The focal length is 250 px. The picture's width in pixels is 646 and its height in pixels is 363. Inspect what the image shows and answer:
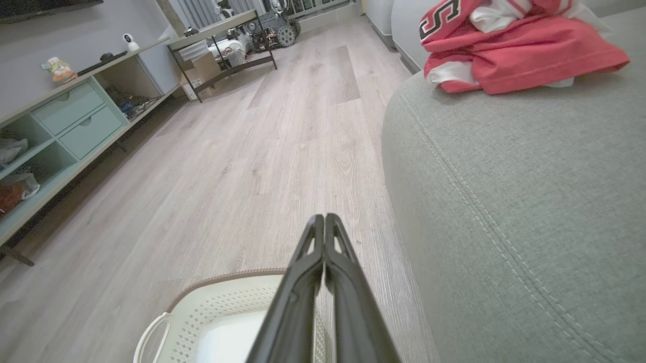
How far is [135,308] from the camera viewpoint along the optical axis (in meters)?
0.713

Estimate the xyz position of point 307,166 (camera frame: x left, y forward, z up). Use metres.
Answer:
(0.061, 0.992, 0.059)

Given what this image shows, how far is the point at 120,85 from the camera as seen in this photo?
1959 mm

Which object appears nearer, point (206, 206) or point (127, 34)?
point (206, 206)

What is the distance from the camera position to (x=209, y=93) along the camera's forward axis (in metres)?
2.260

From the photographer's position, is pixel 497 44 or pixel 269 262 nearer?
pixel 497 44

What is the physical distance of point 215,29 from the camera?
6.297ft

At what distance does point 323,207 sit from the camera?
2.603ft

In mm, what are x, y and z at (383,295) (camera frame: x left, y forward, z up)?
(-131, 540, -244)

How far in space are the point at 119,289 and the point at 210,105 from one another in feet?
5.249

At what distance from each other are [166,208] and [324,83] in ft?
3.831

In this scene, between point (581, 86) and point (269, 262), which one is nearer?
point (581, 86)

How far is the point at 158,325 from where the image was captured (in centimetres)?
45.2

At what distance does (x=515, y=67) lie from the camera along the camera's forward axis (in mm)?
261

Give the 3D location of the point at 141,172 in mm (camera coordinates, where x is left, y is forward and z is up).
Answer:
(1040, 1435, 54)

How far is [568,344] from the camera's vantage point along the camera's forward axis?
0.155 metres

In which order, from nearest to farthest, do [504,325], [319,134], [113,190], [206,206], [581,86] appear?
[504,325], [581,86], [206,206], [319,134], [113,190]

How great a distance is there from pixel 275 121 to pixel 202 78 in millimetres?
1193

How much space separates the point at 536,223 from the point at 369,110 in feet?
3.476

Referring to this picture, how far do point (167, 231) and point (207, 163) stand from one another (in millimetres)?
434

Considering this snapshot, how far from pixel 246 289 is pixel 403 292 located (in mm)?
327

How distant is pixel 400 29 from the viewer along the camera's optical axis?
1297 mm

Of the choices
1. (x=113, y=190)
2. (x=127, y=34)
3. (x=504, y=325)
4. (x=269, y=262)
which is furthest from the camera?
(x=127, y=34)
